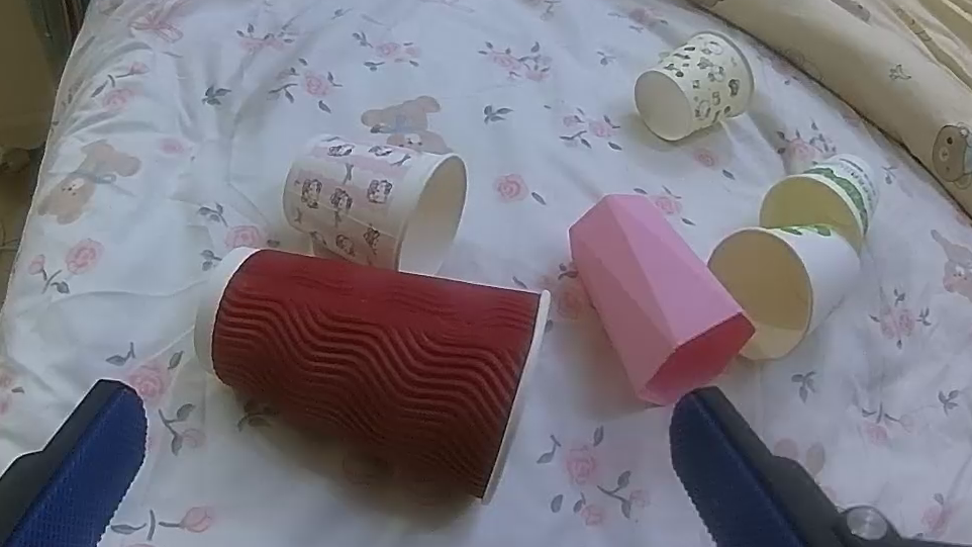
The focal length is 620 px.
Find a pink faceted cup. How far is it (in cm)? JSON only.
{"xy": [656, 305], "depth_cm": 26.0}
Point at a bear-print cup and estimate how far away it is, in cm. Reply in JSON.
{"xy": [372, 204], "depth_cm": 27.8}
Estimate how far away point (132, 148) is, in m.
0.345
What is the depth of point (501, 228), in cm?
34.7
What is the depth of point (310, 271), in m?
0.242
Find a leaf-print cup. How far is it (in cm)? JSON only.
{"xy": [694, 83], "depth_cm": 38.6}
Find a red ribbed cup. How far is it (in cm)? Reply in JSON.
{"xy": [377, 360], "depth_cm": 21.5}
